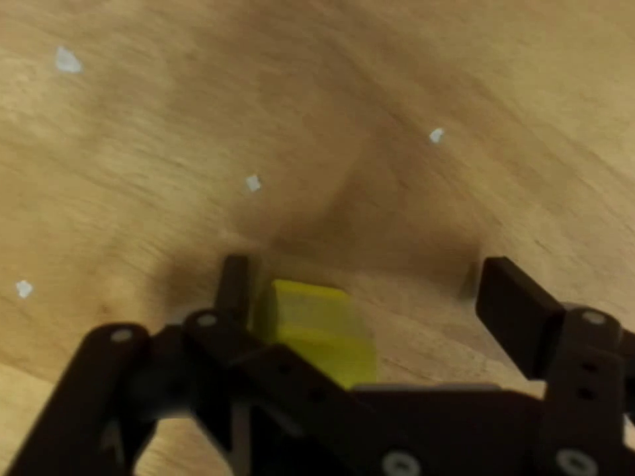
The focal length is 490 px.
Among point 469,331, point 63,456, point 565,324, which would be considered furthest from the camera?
point 469,331

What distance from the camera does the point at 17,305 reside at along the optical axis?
15.6 cm

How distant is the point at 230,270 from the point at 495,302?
0.083 metres

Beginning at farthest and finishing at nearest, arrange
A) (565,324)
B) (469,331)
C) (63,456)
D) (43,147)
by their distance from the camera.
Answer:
(469,331)
(43,147)
(565,324)
(63,456)

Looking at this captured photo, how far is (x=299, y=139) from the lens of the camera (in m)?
0.158

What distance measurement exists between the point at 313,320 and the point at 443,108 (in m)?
0.083

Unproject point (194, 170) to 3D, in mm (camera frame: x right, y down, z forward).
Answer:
(-40, -22, 155)

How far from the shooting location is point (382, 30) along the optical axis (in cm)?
15.5

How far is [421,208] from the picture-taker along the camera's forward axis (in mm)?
169

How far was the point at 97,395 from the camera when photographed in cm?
8.7

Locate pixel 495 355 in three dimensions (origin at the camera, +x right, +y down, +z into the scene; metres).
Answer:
(0.066, 0.044, 0.186)

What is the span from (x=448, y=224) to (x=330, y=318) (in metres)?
0.059

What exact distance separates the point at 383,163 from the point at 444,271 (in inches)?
1.76

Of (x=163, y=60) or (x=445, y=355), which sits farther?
(x=445, y=355)

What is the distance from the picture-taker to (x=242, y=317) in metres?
0.127

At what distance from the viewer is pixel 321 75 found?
155 millimetres

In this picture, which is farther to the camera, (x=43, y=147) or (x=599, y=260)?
(x=599, y=260)

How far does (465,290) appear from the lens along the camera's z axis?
0.179 metres

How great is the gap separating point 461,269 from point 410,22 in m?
0.085

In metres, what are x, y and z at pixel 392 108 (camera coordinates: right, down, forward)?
(0.024, -0.042, 0.161)

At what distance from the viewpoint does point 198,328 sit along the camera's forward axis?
0.111 m

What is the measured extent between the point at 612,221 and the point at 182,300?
6.13 inches

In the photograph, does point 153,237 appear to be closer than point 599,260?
Yes
